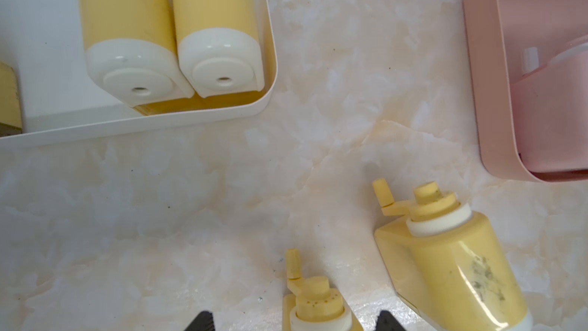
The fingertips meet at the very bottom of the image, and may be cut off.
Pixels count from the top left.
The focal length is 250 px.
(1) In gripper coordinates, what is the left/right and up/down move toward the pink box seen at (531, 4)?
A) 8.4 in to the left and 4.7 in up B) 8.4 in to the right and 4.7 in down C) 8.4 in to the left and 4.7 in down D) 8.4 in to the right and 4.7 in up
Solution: D)
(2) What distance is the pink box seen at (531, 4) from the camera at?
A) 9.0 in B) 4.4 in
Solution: A)
